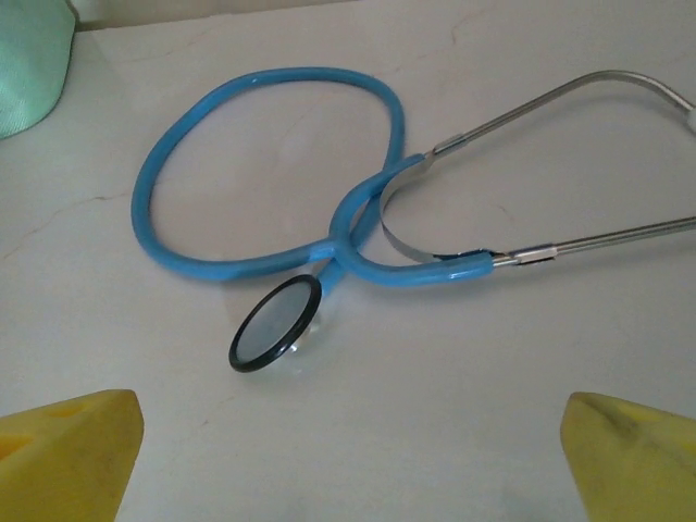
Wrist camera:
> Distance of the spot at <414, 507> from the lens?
5.3 in.
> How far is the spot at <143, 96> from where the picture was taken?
12.5 in.
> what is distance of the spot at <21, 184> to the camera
10.8 in.
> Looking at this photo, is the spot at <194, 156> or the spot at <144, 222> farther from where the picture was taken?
The spot at <194, 156>.
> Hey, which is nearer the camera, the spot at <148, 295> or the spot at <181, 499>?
The spot at <181, 499>.
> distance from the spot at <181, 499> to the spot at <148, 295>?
3.7 in.
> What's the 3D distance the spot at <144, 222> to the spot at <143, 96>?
5.8 in.
